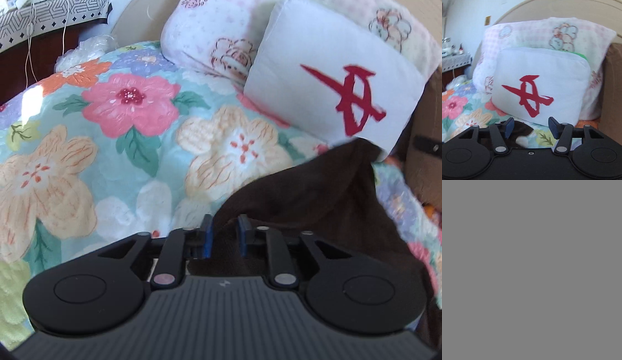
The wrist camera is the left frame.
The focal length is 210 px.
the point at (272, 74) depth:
30.9 cm
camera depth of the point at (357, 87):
27.0 cm
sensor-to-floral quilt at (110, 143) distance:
20.3 cm
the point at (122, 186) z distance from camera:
18.3 cm
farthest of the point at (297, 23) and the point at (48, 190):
The point at (297, 23)
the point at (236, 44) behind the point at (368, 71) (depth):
9.7 cm
